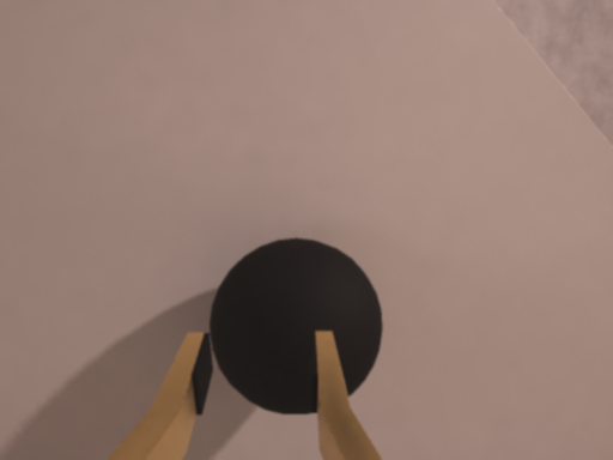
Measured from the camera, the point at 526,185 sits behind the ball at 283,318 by 10 cm.
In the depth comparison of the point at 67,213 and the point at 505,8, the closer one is the point at 67,213.
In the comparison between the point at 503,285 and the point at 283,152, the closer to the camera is the point at 283,152.
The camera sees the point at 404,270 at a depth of 22 cm.
